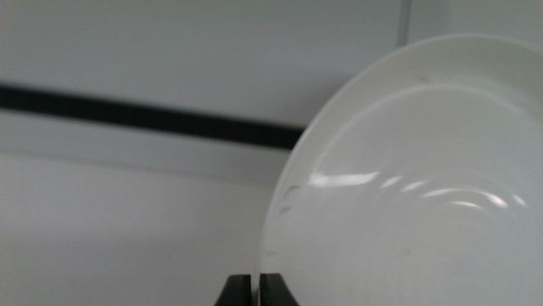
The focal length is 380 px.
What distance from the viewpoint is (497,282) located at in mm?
149

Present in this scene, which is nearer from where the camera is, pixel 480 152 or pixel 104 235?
pixel 480 152

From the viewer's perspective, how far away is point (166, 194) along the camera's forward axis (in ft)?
0.583

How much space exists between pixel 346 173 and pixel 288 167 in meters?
0.022

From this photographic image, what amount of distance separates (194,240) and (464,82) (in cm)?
13.2

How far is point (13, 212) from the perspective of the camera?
0.171 meters

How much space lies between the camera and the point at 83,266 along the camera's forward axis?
17.1 cm

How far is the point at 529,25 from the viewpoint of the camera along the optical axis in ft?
0.676

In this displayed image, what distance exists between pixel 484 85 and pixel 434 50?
26 millimetres

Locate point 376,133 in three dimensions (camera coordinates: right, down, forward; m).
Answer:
(0.039, -0.008, 0.142)

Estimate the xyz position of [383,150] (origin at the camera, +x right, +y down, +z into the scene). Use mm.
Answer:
(41, -1, 141)

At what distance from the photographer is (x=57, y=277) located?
6.67 inches

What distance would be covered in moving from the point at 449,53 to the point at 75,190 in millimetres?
168

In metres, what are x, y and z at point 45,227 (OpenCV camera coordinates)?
(-0.100, 0.033, 0.171)

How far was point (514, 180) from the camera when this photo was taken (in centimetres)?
15.0

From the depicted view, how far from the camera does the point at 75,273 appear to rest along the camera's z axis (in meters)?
0.170

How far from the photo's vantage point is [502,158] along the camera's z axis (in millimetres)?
150

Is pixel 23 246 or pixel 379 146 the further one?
pixel 23 246

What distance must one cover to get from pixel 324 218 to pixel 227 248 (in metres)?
0.059

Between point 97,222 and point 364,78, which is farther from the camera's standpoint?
point 97,222

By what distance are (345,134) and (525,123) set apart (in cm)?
7.4
